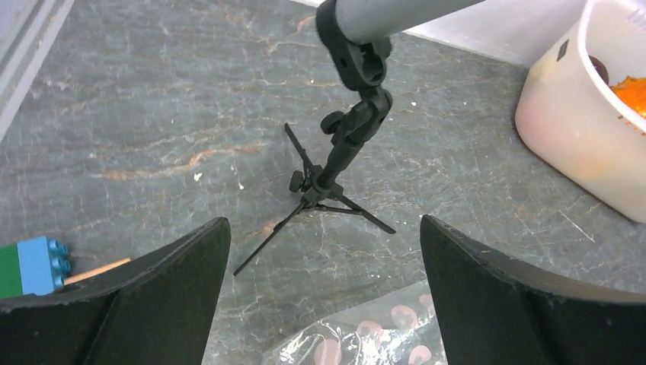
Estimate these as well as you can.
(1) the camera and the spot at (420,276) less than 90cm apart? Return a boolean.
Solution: true
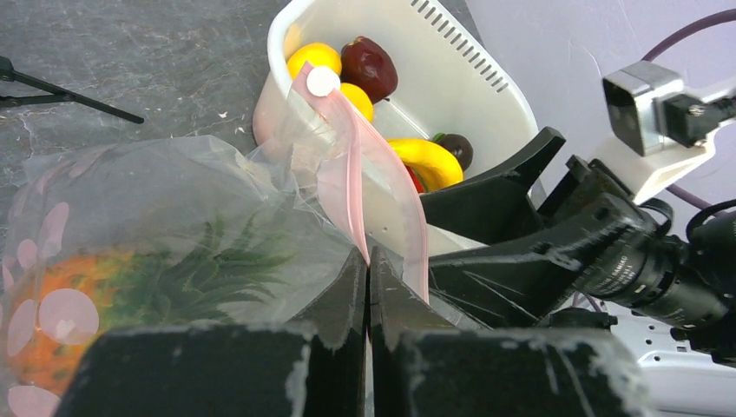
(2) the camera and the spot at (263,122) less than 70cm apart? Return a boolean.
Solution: true
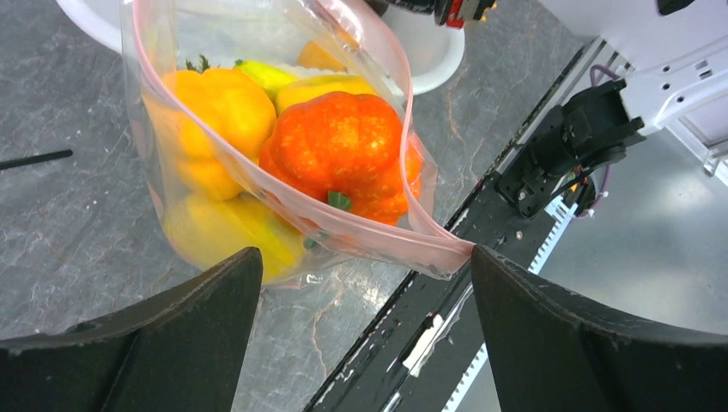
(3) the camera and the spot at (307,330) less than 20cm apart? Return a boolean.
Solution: false
